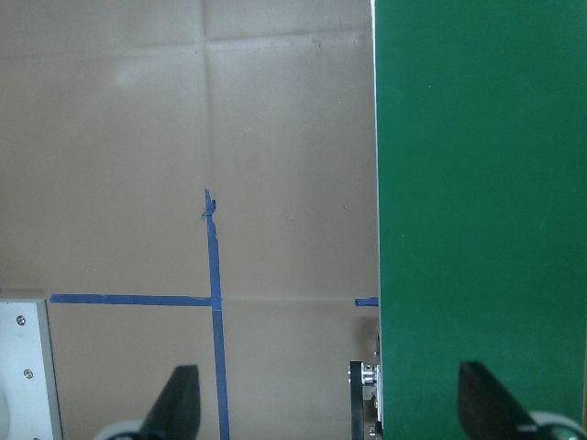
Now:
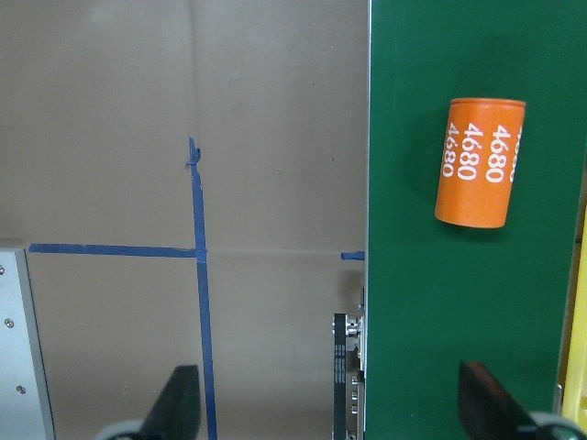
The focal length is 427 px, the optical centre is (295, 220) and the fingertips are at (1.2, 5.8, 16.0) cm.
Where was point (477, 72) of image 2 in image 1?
[479, 124]
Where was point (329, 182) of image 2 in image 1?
[341, 230]
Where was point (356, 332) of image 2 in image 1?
[372, 380]
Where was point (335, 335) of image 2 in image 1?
[351, 384]
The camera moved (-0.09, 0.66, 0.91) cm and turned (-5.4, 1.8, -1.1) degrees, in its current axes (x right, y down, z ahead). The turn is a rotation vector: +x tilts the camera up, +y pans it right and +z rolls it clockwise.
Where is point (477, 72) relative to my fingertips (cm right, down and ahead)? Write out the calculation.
Match in image 1: (479, 124)
Lens distortion: small
Without the rotation = (479, 124) rotated by (5.4, -1.8, 1.1) degrees = (470, 86)
Shift in y = 86 - 72 = 14 px
Pixels from centre = 86 - 220 = -134 px
Depth = (focal length * move down - pixels from centre * move ahead) / shift = (427 * 0.66 - (-134) * 0.91) / 14 = (281.82 - (-121.94)) / 14 = 403.76 / 14 = 28.8 cm
Right of the camera = (x - centre x) * depth / focal length = (477 - 295) * 28.8 / 427 = 12.3 cm
Down from the camera = (y - centre y) * depth / focal length = (72 - 220) * 28.8 / 427 = -10.0 cm
From the fingertips = (right, down, depth) - fingertips = (12.3, -10.0, 28.8) - (1.2, 5.8, 16.0) = (11.1, -15.8, 12.8) cm
Between the fingers? no
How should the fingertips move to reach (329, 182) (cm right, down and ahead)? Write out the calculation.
Match in image 1: (341, 230)
Lens distortion: small
Without the rotation = (341, 230) rotated by (5.4, -1.8, 1.1) degrees = (328, 190)
Shift in y = 190 - 182 = 8 px, too small to triangulate
Estimated depth: about 38.9 cm
Right of the camera = (x - centre x) * depth / focal length = (329 - 295) * 38.9 / 427 = 3.1 cm
Down from the camera = (y - centre y) * depth / focal length = (182 - 220) * 38.9 / 427 = -3.5 cm
From the fingertips = (right, down, depth) - fingertips = (3.1, -3.5, 38.9) - (1.2, 5.8, 16.0) = (1.9, -9.3, 22.9) cm
Between the fingers? no
